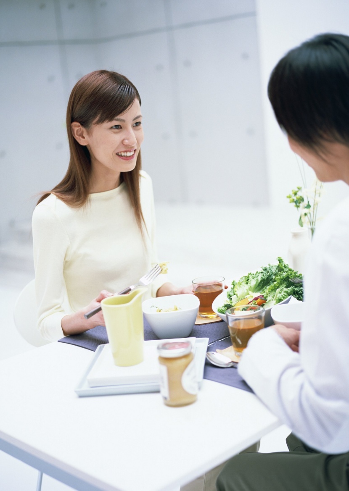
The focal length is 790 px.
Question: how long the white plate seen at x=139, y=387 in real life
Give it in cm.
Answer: 29 centimeters

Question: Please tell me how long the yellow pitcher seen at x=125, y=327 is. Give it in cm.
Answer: 15 centimeters

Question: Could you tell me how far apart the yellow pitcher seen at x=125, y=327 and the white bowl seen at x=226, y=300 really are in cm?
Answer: 43 centimeters

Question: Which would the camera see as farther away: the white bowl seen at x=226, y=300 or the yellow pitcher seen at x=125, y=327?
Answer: The white bowl

